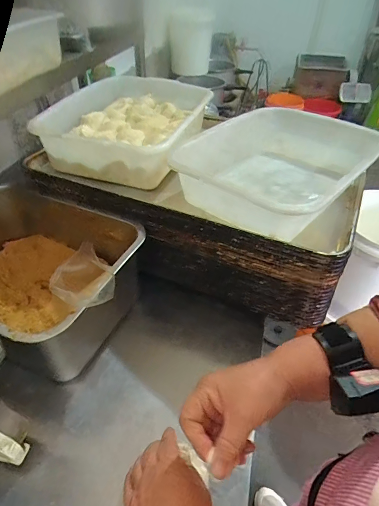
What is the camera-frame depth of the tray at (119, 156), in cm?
71.1
